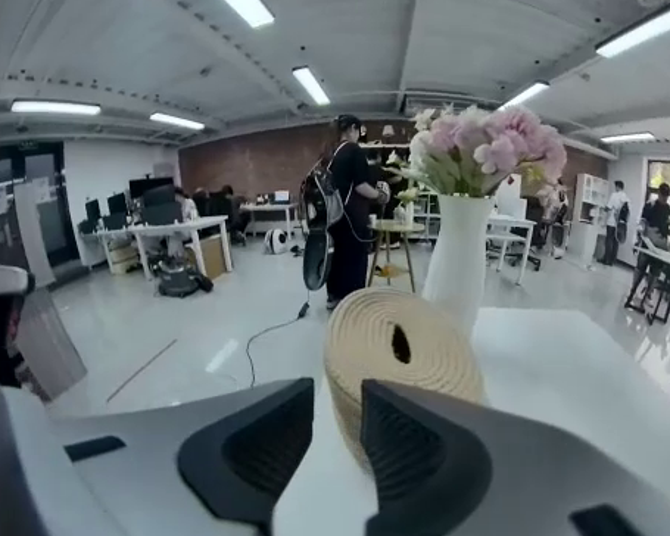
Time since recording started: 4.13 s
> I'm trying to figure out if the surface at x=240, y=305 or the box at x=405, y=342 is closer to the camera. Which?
box at x=405, y=342
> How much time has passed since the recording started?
4.13 s have passed since the recording started.
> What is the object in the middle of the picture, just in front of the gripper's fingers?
It is a beige coil that looks like a roll of woven or ribbed material.
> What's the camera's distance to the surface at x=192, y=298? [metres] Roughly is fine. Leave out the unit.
2.2
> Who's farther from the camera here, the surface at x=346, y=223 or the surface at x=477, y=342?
surface at x=346, y=223
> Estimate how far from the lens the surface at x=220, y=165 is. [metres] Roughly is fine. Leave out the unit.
4.7
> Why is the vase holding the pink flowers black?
The vase holding the pink flowers is actually white, not black.
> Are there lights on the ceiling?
Yes, there are several bright lights on the ceiling.
